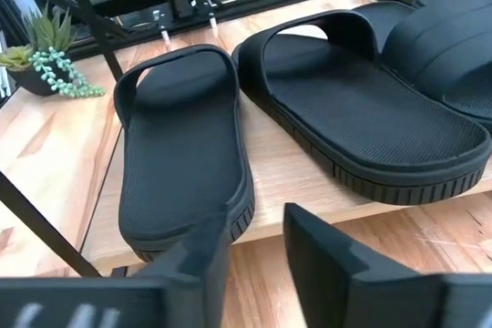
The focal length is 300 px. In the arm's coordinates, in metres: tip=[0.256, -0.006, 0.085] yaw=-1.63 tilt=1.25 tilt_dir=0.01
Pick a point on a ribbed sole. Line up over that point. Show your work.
Ribbed sole: pixel (242, 220)
Spot straight below the gripper: (269, 257)
Error right in the picture ≈ -0.013 m
Error up in the picture ≈ 0.028 m
Picture right, in the arm's axes = (cos(yaw), sin(yaw)) = (cos(-1.63), sin(-1.63)) = (-0.059, -0.998)
Picture up, in the arm's axes = (-sin(yaw), cos(yaw)) = (0.998, -0.059)
Move = error right × picture right + error up × picture up = -0.013 × (-0.059, -0.998) + 0.028 × (0.998, -0.059) = (0.029, 0.011) m
New position = tip + move = (0.256, -0.006) + (0.029, 0.011) = (0.285, 0.005) m
Length of the move = √(0.029² + 0.011²) = 0.031 m
Lined up already (within 0.02 m)? 0.031 ≥ 0.02, so no
